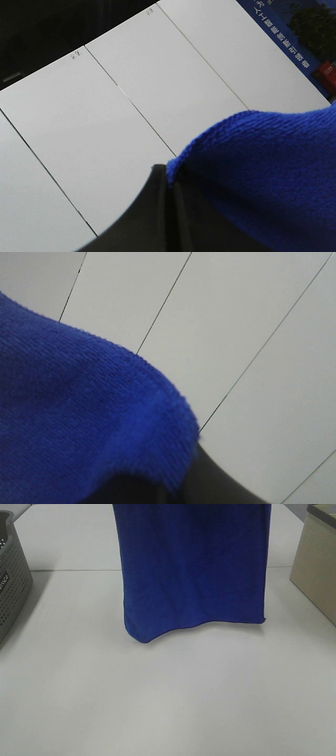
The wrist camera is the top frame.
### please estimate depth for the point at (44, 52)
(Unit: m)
2.779 m from the camera.

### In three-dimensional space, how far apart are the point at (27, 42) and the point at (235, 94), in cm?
~249.1 cm

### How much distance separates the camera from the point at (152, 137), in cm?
Somewhere near 104.8 cm.

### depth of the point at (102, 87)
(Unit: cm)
Looks like 106.9 cm.

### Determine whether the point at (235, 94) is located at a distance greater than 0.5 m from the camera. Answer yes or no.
yes

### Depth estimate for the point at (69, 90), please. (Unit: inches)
Around 40.9 in.

